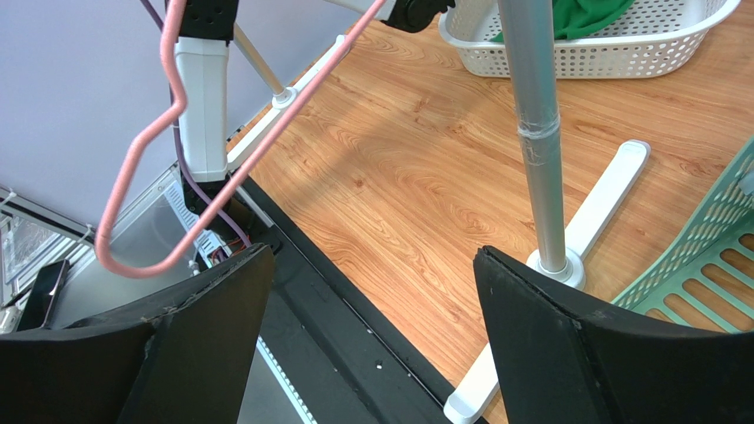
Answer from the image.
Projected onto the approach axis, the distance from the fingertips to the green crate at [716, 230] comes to 12.2cm.
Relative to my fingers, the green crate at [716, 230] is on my right.
